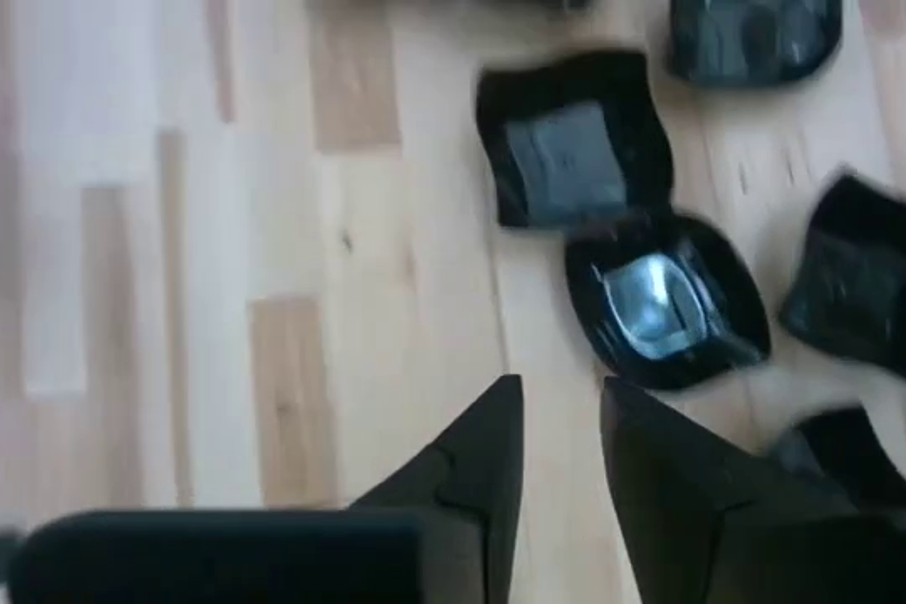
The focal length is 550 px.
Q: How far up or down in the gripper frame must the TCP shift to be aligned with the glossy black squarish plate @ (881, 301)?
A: 1.3 in down.
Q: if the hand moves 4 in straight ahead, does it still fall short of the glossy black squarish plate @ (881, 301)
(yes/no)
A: Yes.
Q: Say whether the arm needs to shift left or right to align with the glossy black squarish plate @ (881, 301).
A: Right.
